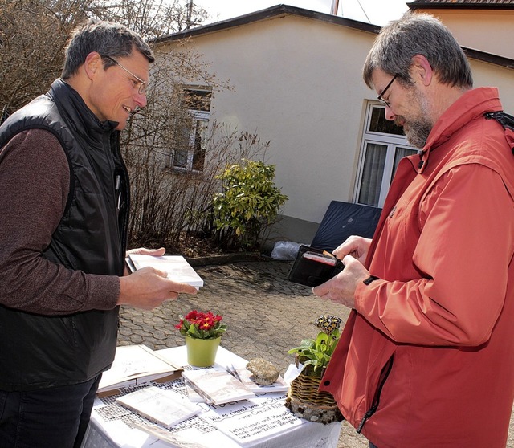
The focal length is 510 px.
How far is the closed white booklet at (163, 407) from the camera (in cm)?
211.5
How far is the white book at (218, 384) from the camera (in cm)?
233.2
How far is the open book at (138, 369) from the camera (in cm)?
237.5
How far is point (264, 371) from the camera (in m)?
2.484
